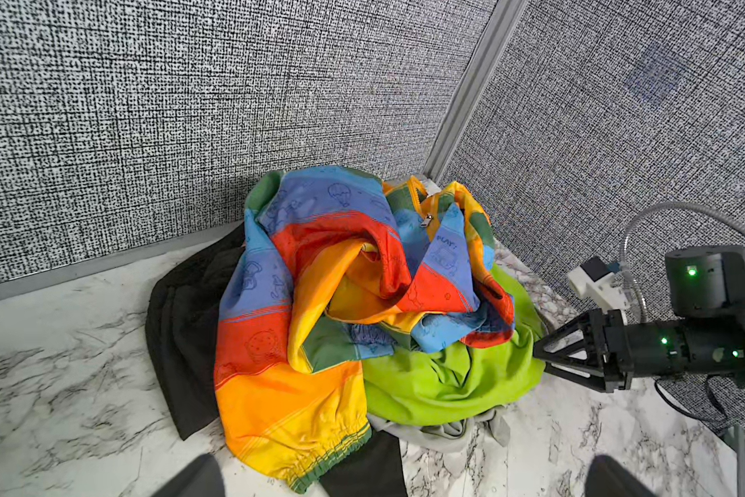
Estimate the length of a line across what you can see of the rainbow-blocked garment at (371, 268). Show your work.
Real size ≈ 35.1 cm
Opposite edges: (215, 385), (471, 195)
Size in the image = √((471 − 215)² + (385 − 195)²) = 319 px
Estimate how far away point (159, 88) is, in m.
0.39
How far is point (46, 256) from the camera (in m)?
0.40
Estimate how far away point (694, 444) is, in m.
0.58
